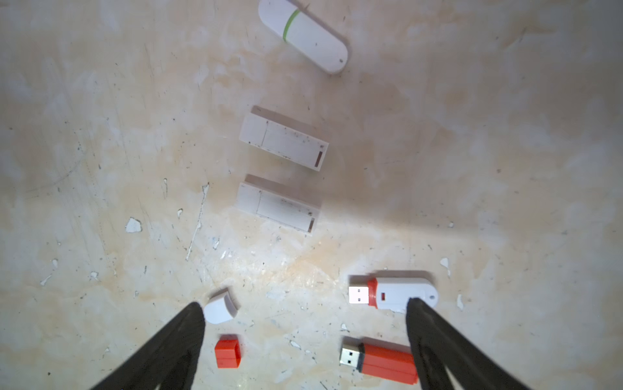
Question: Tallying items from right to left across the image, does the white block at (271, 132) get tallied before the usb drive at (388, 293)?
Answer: no

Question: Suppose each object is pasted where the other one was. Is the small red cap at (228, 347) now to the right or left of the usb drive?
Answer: right

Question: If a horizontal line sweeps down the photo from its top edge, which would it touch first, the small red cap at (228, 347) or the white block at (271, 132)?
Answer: the white block

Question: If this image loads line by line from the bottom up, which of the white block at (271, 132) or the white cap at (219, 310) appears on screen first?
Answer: the white cap

